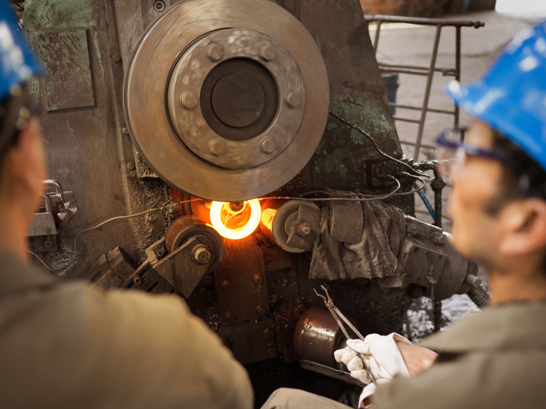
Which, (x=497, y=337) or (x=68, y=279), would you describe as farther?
(x=68, y=279)

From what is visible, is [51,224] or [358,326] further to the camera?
[358,326]

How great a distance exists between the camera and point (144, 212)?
2017mm

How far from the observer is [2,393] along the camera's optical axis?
63cm

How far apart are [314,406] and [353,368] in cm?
24

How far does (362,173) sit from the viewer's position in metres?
2.40

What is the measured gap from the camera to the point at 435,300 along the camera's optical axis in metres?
2.49

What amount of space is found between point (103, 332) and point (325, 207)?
1478 mm

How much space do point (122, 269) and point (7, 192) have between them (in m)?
1.31

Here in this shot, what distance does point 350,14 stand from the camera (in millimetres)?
2279

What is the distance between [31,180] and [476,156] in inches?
31.7

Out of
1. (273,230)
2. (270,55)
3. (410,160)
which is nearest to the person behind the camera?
(270,55)

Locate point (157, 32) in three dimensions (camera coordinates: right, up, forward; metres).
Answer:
(-0.40, 0.59, 1.59)

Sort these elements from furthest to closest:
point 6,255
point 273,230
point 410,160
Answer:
1. point 410,160
2. point 273,230
3. point 6,255

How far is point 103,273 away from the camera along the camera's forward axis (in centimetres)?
203

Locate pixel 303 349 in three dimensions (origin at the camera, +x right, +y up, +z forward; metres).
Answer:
(0.14, -0.69, 2.23)

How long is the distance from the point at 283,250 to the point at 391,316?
2.64 feet

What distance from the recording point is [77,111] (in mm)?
2045

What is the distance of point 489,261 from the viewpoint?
89 centimetres

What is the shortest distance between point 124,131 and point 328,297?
1139 millimetres

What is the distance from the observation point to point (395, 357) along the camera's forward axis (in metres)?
1.51

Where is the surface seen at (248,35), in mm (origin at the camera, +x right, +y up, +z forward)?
(-88, 599, 1650)

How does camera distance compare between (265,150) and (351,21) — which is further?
(351,21)
